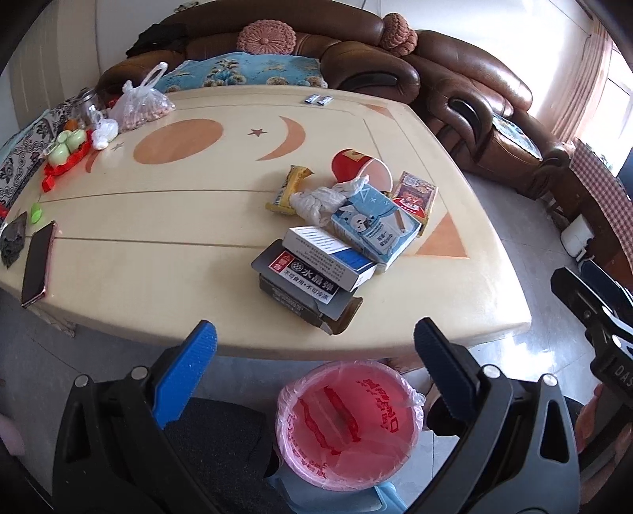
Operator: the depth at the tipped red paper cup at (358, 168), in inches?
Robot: About 11.5 inches.
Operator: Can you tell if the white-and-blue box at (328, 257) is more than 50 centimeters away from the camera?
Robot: No.
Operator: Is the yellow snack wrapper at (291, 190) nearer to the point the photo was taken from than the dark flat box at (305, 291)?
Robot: No.
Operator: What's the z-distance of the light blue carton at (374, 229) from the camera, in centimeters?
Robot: About 25.8 centimeters.
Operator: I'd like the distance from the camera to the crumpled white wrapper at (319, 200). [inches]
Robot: About 11.1 inches.
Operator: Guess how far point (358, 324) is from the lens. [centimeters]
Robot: About 24.5 centimeters.
